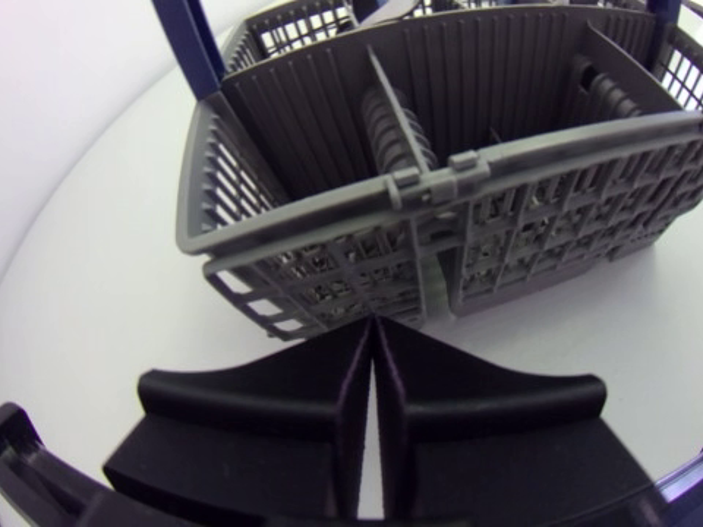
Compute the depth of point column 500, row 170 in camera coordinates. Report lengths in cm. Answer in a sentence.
Point column 500, row 170 sits 7.7 centimeters from the camera.
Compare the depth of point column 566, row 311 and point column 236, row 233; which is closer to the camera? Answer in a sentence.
Comparing point column 566, row 311 with point column 236, row 233, the nearer to the camera is point column 236, row 233.
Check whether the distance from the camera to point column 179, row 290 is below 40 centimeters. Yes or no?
yes
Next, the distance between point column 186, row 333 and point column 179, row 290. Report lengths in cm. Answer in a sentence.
The distance from point column 186, row 333 to point column 179, row 290 is 3.5 centimeters.
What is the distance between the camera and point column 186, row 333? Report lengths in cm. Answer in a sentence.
From the lens, point column 186, row 333 is about 19.8 centimeters away.
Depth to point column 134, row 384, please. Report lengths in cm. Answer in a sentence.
The camera depth at point column 134, row 384 is 19.1 centimeters.
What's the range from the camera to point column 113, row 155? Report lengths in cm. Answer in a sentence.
The estimated depth of point column 113, row 155 from the camera is 35.2 centimeters.
